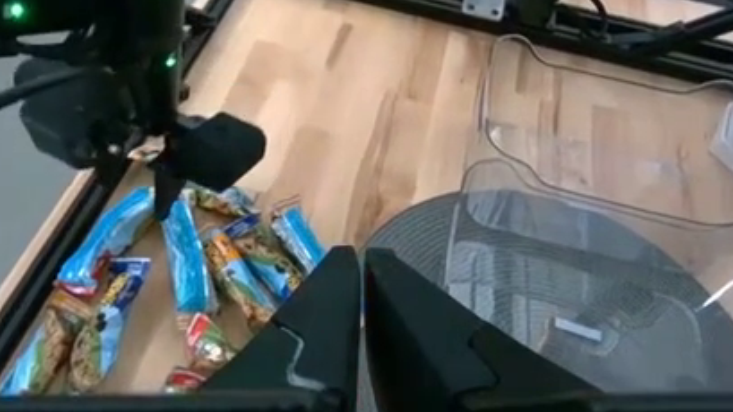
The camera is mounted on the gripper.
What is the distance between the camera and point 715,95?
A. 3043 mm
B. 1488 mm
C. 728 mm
C.
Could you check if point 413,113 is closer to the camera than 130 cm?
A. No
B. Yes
B.
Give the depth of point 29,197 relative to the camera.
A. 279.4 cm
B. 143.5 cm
B.
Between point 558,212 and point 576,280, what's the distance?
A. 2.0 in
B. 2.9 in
B.
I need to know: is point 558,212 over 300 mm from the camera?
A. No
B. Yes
B.
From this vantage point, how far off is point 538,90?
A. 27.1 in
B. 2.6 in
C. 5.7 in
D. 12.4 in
A.
